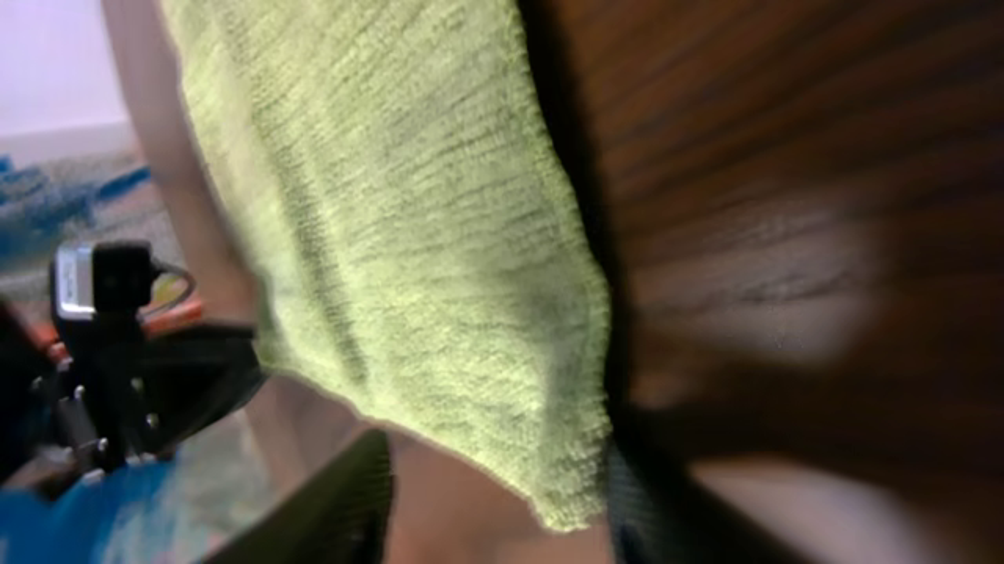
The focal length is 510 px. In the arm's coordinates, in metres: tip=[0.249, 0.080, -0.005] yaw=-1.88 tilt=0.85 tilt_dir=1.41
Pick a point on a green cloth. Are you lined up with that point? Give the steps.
Green cloth: pixel (388, 174)
Spot straight below the gripper: (537, 437)
Offset right in the picture ≈ -0.060 m
Offset up in the picture ≈ 0.036 m
Picture right, in the arm's axes = (cos(yaw), sin(yaw)) = (cos(-1.88), sin(-1.88)) = (-0.304, -0.953)
Picture up, in the arm's axes = (-sin(yaw), cos(yaw)) = (0.953, -0.304)
Move = offset right × picture right + offset up × picture up = -0.060 × (-0.304, -0.953) + 0.036 × (0.953, -0.304) = (0.053, 0.046) m
Goal = tip + move = (0.249, 0.080) + (0.053, 0.046) = (0.302, 0.126) m
Distance to move = √(0.053² + 0.046²) = 0.070 m
Lined up (within 0.02 m)? 0.070 ≥ 0.02, so no
